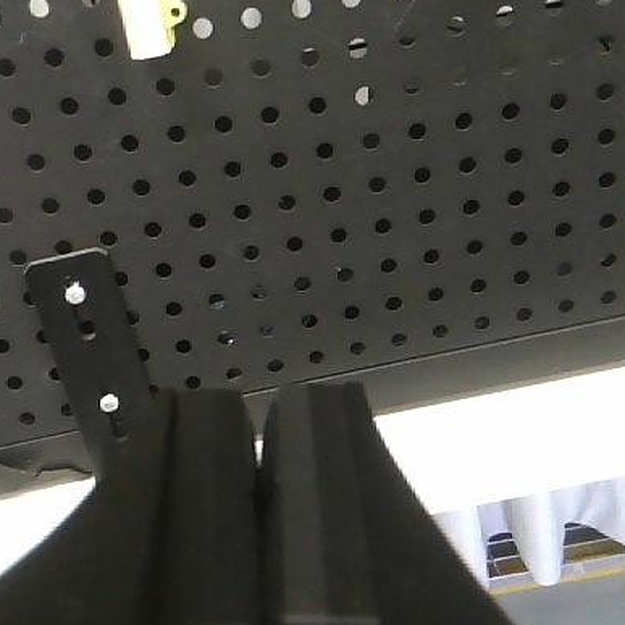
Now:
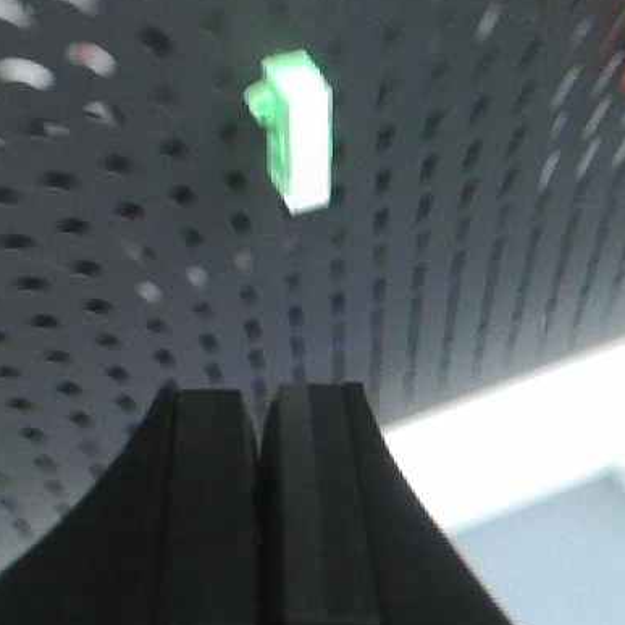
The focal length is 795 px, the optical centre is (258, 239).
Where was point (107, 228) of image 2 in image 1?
[379, 5]
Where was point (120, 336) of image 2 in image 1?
[383, 137]
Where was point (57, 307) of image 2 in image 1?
[328, 91]
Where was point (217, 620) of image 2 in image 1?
on the gripper
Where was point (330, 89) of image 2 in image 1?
out of view
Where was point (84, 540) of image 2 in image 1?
on the gripper
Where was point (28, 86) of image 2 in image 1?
out of view
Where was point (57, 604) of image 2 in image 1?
on the gripper
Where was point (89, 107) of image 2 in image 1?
out of view
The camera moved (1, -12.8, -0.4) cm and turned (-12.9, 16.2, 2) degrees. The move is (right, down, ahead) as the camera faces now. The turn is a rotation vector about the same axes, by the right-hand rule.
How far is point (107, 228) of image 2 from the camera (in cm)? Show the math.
In image 1: (379, 5)
Lens distortion: small
With the camera's turn undone = (379, 5) rotated by (12.9, -16.2, -2) degrees = (140, -208)
Disparity in y = -208 - 228 = -436 px
Pixels from centre = -208 - 239 = -447 px
Depth = (focal length * move down - pixels from centre * move ahead) / disparity = (795 * (-12.8) - (-447) * (-0.4)) / (-436) = (-10176 - 178.8) / (-436) = -10354.8 / (-436) = 23.7 cm
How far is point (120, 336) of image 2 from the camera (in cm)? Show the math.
In image 1: (383, 137)
Lens distortion: small
With the camera's turn undone = (383, 137) rotated by (12.9, -16.2, -2) degrees = (149, -55)
Disparity in y = -55 - 336 = -391 px
Pixels from centre = -55 - 239 = -294 px
Depth = (focal length * move down - pixels from centre * move ahead) / disparity = (795 * (-12.8) - (-294) * (-0.4)) / (-391) = (-10176 - 117.6) / (-391) = -10293.6 / (-391) = 26.3 cm
